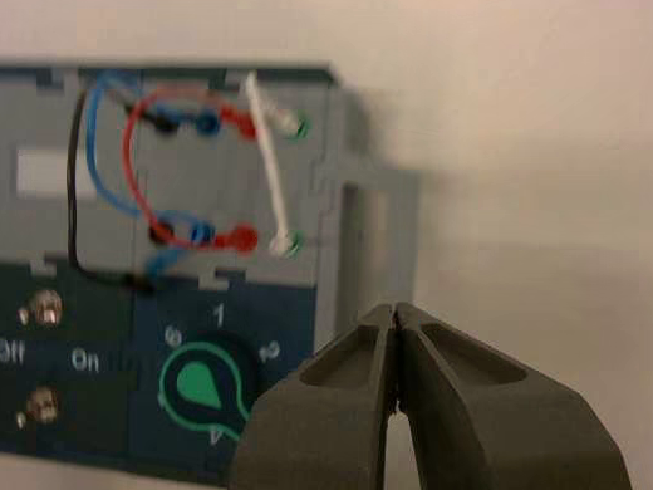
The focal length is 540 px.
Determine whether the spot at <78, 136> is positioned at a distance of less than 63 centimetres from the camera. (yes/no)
yes

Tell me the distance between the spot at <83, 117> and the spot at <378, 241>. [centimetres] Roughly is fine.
17 centimetres

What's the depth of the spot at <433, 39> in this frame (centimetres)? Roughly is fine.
32 centimetres

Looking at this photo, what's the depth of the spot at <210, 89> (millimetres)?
273 millimetres

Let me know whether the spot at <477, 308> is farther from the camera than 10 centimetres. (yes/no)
yes

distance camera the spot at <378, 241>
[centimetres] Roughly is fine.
29 centimetres

